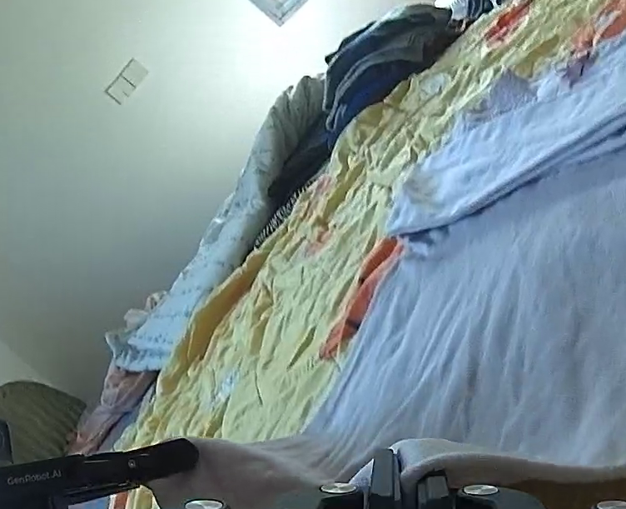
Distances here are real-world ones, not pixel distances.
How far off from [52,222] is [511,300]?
2.43 meters

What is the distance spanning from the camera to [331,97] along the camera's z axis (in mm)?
1195

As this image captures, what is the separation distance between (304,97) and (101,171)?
46.79 inches

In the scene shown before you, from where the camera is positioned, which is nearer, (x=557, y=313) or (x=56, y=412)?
(x=557, y=313)

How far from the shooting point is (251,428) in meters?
0.54

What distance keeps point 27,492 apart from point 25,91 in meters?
2.40

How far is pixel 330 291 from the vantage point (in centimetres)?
62.1

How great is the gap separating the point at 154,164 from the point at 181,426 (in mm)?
1891

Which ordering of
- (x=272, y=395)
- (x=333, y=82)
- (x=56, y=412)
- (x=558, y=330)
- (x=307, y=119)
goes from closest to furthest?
(x=558, y=330), (x=272, y=395), (x=333, y=82), (x=307, y=119), (x=56, y=412)

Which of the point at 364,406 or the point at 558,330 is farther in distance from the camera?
the point at 364,406

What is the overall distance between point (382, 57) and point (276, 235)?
0.36 m

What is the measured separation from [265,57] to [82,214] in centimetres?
97.0

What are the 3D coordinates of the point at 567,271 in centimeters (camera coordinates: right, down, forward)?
(12.6, 0.7, 29.1)

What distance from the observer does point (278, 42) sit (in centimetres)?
243.5

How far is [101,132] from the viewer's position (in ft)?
7.87

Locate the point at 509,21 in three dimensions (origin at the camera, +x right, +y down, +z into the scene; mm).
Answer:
(274, -345, 827)

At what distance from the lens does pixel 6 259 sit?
2414mm

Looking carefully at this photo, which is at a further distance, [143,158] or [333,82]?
[143,158]

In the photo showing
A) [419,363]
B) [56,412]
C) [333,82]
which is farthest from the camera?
[56,412]

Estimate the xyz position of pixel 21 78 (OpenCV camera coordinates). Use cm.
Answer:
(-122.3, -74.1, 230.9)

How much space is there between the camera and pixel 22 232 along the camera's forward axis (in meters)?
2.41

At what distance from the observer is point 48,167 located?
7.836 feet

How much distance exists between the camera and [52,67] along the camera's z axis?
7.627ft
